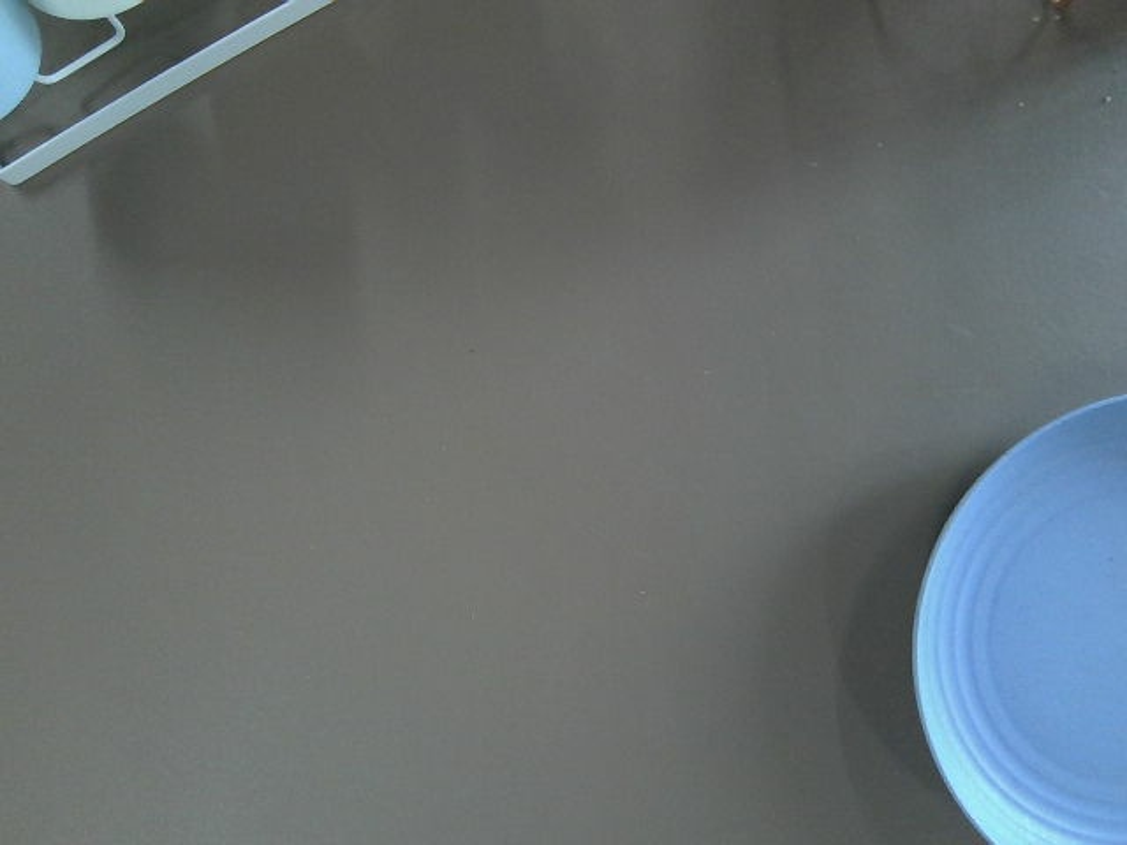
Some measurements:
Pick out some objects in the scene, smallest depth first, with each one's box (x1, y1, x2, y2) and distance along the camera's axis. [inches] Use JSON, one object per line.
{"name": "light blue cup", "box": [0, 0, 42, 118], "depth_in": 11.4}
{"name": "blue bowl", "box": [914, 396, 1127, 845], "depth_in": 14.6}
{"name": "white dish rack", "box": [0, 0, 335, 185], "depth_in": 14.8}

